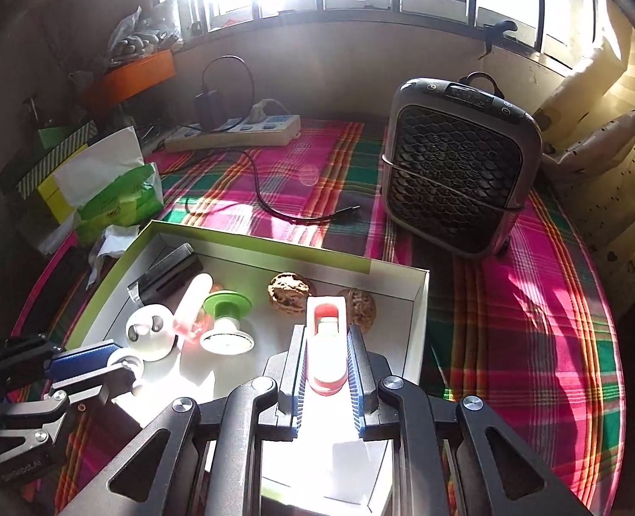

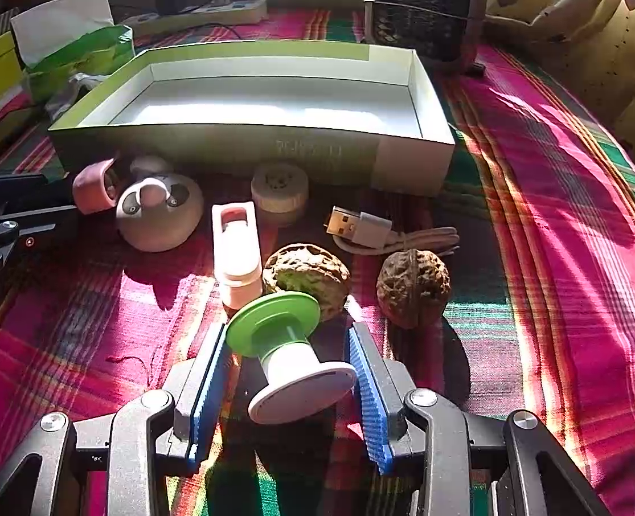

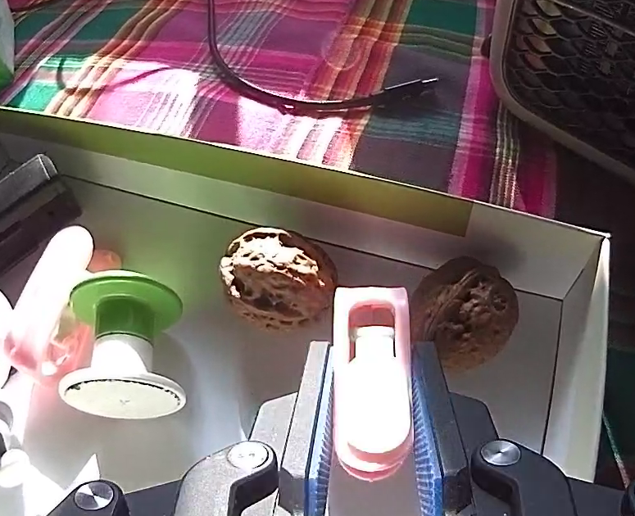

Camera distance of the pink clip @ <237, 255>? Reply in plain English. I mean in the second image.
I'd estimate 128 millimetres.
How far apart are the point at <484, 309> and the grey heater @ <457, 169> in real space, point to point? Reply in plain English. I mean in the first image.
Somewhere around 107 millimetres.
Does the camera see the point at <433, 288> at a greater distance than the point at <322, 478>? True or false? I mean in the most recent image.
True.
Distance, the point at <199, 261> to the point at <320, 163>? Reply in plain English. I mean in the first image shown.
roughly 198 millimetres
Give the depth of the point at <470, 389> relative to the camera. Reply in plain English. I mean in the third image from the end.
Looks like 133 millimetres.
